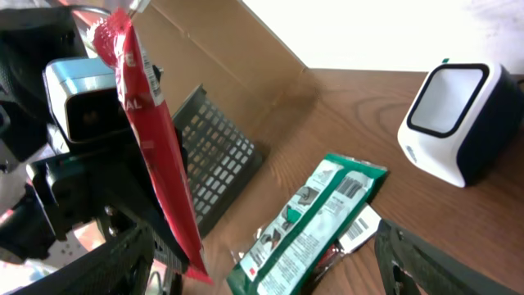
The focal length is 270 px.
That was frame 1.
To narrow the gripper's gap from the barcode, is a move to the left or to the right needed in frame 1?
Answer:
right
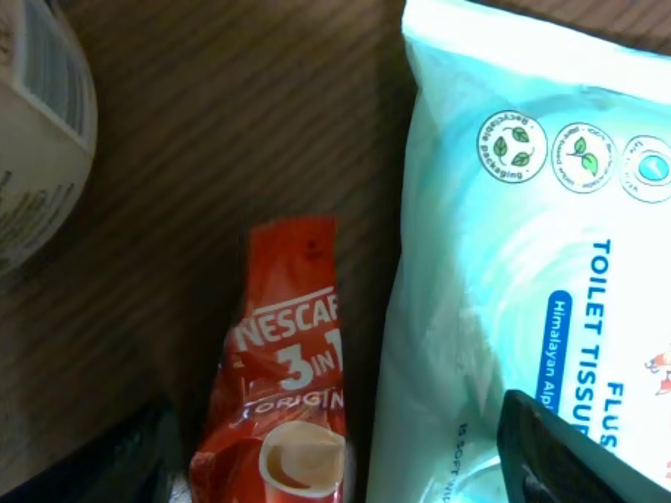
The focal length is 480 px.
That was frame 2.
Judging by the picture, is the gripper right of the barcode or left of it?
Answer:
right
